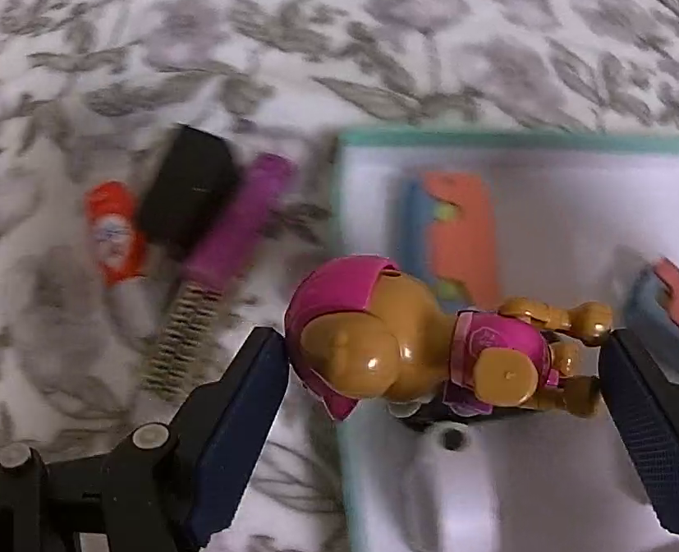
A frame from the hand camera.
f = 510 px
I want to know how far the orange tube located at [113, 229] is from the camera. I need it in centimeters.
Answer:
21.9
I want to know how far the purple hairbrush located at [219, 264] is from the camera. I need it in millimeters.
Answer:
204
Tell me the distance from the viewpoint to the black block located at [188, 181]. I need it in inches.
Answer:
8.2
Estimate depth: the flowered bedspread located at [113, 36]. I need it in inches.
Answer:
11.2
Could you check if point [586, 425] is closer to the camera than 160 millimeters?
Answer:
Nope
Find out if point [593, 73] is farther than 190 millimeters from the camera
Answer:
Yep
